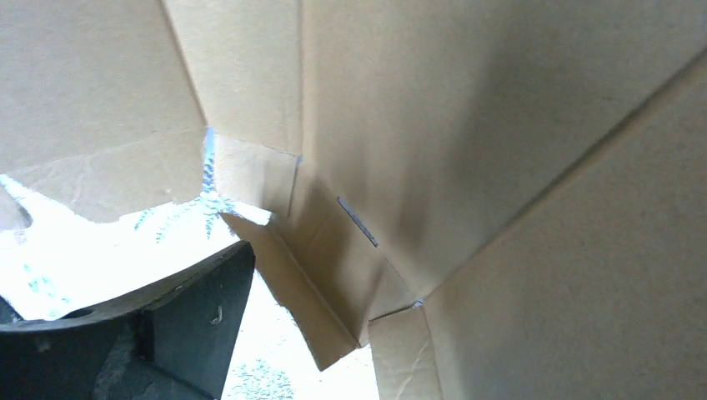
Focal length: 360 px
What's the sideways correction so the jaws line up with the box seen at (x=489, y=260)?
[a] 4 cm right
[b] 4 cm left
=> a
